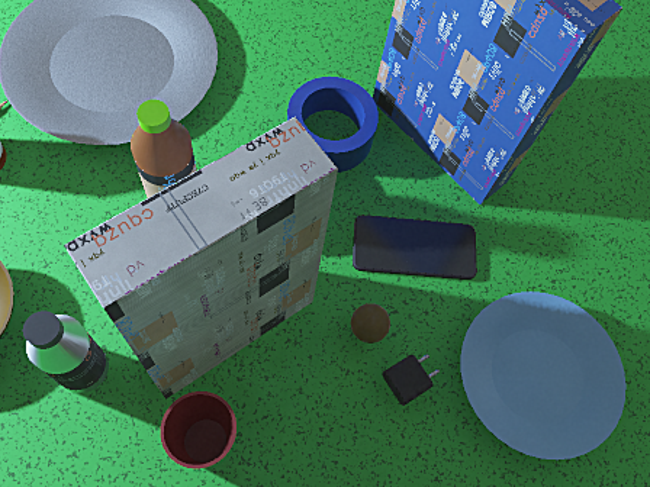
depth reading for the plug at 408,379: 71 cm
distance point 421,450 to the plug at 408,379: 7 cm
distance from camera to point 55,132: 80 cm
